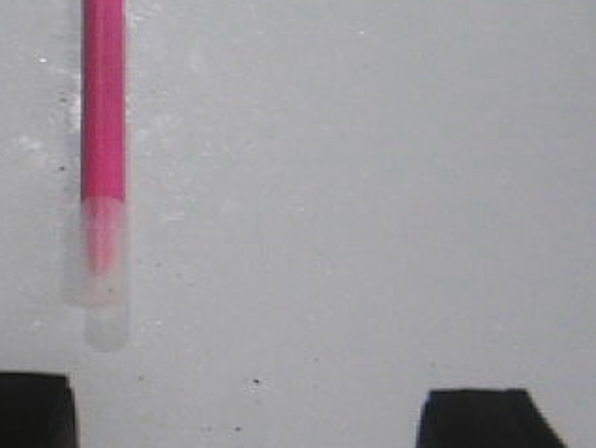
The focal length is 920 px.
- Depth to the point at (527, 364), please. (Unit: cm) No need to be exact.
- 32 centimeters
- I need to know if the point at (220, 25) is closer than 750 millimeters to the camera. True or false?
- true
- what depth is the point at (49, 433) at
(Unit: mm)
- 100 millimeters
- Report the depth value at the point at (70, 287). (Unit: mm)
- 308 millimeters
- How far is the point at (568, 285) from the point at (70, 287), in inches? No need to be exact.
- 7 inches
